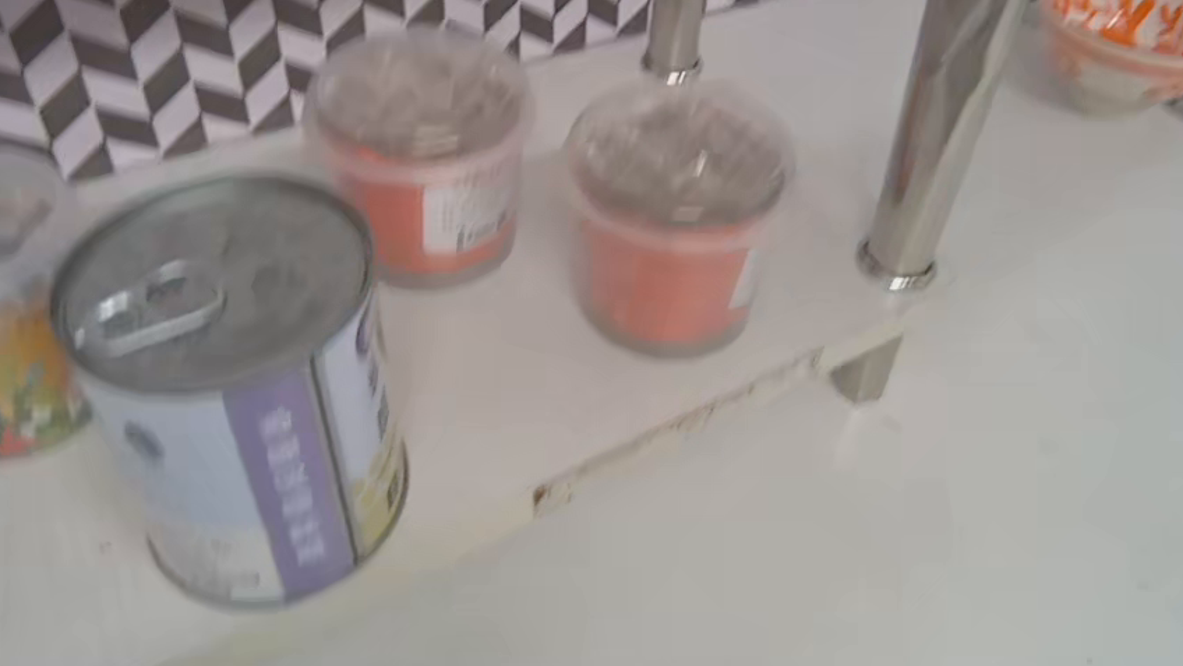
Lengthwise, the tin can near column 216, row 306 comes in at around 109 mm.
